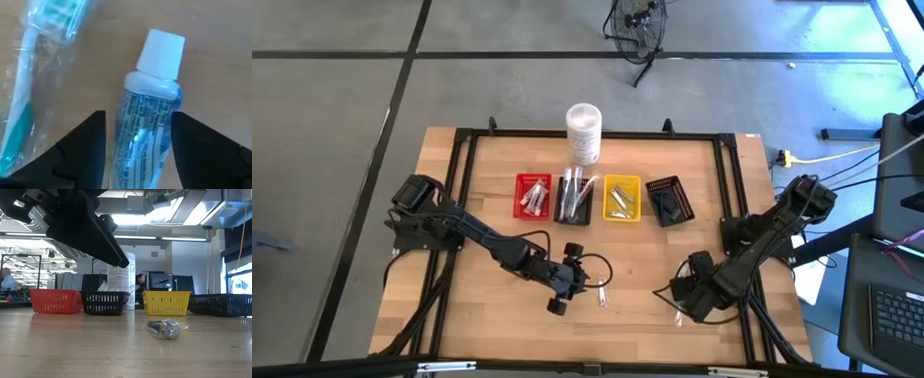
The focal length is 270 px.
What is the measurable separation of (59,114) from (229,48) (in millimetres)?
82

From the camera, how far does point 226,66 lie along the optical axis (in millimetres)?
123

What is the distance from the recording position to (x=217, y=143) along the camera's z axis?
7.9cm

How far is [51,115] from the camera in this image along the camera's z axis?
121mm

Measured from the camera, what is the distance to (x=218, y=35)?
0.118m

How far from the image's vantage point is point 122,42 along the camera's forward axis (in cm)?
11.4

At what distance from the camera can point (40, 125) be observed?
0.401 feet

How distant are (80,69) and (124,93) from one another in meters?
0.022

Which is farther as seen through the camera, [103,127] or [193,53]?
[193,53]

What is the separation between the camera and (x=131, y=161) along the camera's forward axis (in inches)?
4.44

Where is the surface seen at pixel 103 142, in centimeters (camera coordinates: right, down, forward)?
(-0.8, 1.6, 9.2)

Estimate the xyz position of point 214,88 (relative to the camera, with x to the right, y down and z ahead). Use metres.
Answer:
(0.041, -0.003, 0.125)

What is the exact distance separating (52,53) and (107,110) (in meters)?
0.035

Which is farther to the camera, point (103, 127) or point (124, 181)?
point (124, 181)

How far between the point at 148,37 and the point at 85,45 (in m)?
0.027

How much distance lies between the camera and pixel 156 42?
0.348 ft

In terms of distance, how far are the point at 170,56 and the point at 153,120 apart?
2.6 centimetres

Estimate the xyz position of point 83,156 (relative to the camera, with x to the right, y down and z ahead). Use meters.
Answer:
(-0.011, 0.015, 0.068)

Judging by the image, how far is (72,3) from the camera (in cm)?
10.5
